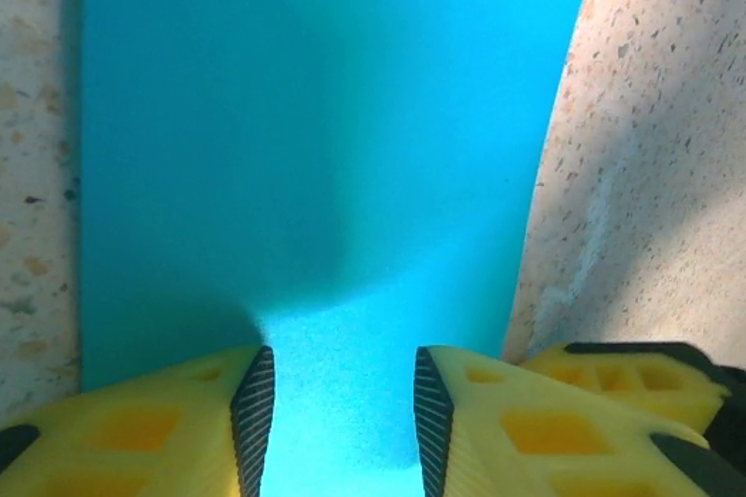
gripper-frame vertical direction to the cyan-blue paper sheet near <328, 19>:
Up.
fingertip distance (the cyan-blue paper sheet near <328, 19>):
5.7 centimeters.
